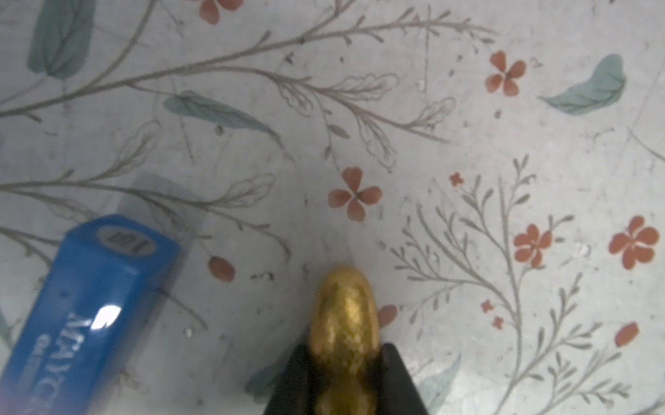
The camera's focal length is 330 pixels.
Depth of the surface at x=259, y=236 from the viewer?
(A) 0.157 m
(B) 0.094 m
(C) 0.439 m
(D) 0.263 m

(B)

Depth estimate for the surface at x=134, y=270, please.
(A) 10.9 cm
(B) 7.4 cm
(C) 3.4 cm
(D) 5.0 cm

(B)

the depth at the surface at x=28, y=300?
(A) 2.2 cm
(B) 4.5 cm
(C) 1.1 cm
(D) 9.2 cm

(D)

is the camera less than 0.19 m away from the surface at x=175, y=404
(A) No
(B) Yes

(B)

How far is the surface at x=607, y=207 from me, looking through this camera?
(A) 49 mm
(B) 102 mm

(B)

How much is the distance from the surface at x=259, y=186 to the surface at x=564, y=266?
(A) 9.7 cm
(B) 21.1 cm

(A)

